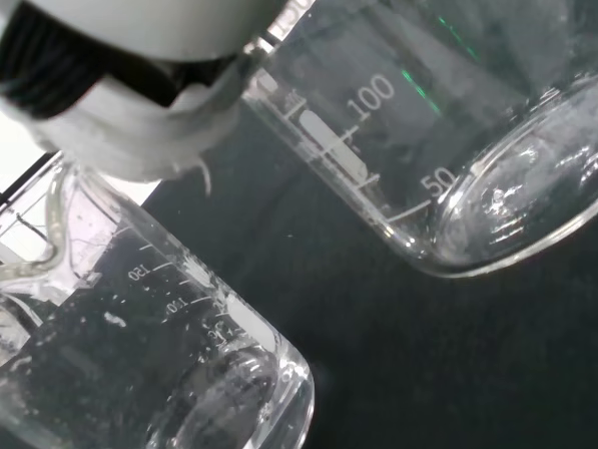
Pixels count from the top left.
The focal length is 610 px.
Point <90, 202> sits 6.1in from the camera.
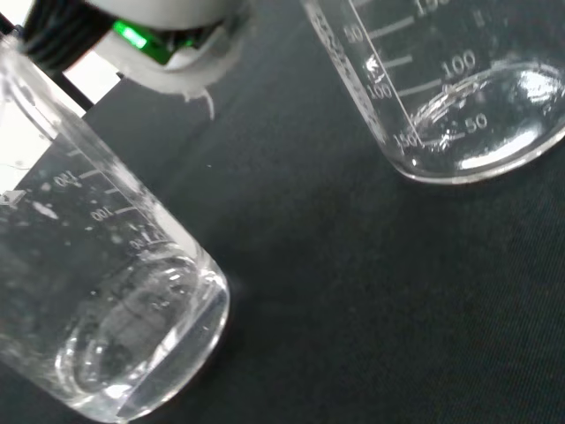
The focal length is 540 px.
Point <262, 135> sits 10.4in from the camera.
